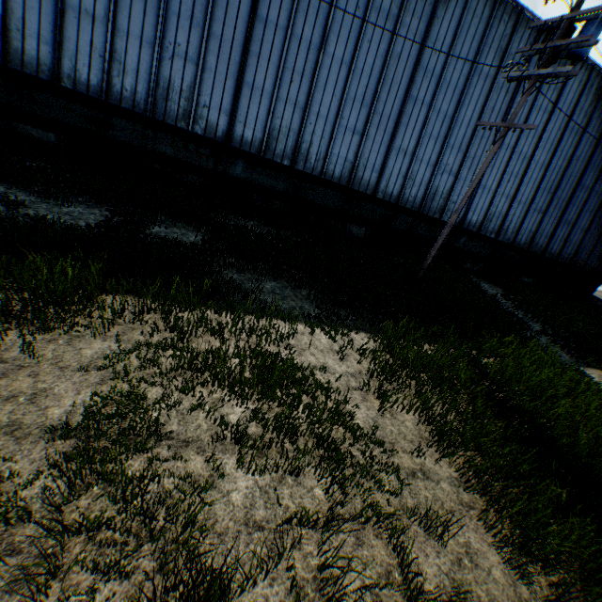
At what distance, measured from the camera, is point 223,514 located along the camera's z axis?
307 cm

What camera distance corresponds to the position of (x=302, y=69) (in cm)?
1221

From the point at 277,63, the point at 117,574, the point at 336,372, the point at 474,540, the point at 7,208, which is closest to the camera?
the point at 117,574

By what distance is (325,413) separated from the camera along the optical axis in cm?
470

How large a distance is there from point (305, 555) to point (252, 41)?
15113 millimetres

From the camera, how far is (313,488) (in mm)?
3617

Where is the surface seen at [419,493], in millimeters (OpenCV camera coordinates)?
(1587, 2586, 4047)

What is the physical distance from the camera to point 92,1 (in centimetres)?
988

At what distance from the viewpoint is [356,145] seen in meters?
13.8

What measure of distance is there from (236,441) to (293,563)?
1.40 meters

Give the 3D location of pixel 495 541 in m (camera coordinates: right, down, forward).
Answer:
(2.47, 3.06, 3.83)

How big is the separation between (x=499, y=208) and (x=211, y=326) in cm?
1871

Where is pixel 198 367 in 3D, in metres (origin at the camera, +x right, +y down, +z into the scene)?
(-1.57, 1.02, 4.63)

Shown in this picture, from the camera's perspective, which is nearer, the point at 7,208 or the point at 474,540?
the point at 474,540

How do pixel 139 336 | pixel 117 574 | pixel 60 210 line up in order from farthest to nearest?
pixel 60 210, pixel 139 336, pixel 117 574

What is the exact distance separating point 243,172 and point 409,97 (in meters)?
8.42

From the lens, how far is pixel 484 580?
338cm

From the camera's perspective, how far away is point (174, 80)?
11.2 metres

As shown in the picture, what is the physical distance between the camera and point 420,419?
16.7 feet

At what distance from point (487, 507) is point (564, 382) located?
5.30m

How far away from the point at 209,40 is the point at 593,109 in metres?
20.6

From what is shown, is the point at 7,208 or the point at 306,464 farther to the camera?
the point at 7,208

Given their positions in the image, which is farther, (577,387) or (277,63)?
(277,63)
